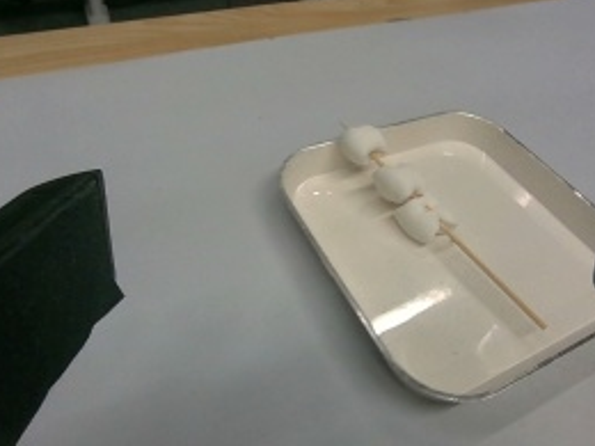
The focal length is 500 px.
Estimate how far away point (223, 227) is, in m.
0.252
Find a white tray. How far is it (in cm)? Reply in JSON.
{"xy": [458, 341], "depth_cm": 21.6}
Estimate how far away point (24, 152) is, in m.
0.277
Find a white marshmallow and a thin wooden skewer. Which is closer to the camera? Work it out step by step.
White marshmallow: pixel (399, 184), depth: about 25.5 cm
Thin wooden skewer: pixel (378, 154), depth: about 28.2 cm
Comparison: 25.5 < 28.2
Closer to the camera: white marshmallow
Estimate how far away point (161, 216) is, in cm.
25.3
